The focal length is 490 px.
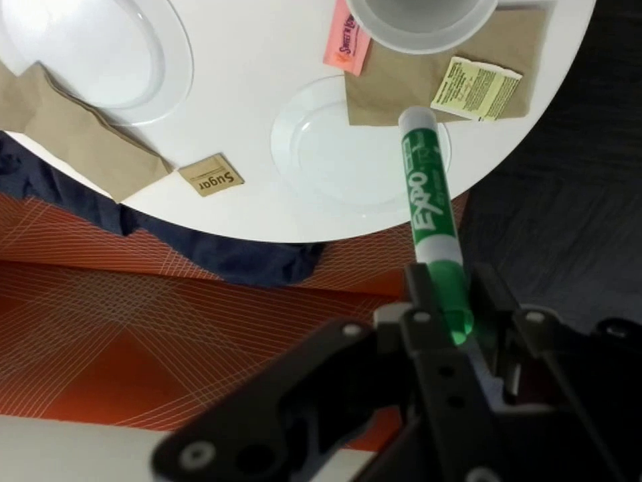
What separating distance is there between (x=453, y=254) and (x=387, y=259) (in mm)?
891

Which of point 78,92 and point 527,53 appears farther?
point 78,92

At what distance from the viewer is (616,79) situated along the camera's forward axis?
1.180m

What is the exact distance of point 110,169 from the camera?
22.25 inches

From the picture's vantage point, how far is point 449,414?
83 millimetres

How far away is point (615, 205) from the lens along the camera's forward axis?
1.507 metres

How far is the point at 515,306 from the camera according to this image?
132 mm

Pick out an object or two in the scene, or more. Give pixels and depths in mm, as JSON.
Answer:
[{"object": "mug", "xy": [426, 41], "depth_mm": 299}, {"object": "marker", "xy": [427, 187], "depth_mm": 197}]

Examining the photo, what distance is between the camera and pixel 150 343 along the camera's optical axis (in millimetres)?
1121

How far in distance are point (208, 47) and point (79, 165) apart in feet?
0.750

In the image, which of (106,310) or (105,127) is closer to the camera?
(105,127)

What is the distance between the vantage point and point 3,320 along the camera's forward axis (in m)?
1.173

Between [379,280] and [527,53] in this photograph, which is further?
[379,280]

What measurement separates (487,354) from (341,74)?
1.158 feet

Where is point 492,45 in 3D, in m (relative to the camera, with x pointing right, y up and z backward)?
(0.142, 0.163, -0.398)

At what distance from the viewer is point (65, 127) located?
52.1 centimetres

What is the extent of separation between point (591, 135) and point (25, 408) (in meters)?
1.517

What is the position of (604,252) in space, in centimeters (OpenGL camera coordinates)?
(101.4, -4.2, -168.3)
